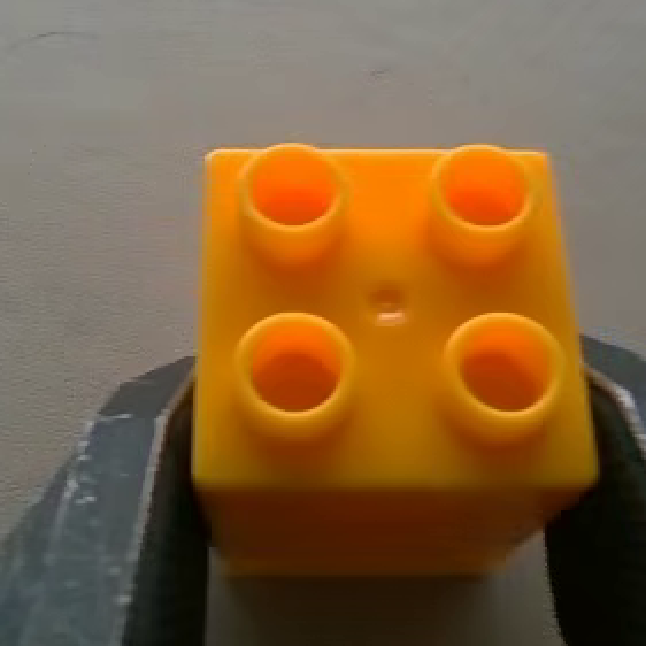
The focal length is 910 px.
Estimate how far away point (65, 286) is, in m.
0.12
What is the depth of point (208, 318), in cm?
8.2
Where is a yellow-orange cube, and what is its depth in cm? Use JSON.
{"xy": [394, 412], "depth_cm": 7.7}
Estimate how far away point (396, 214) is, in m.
0.09
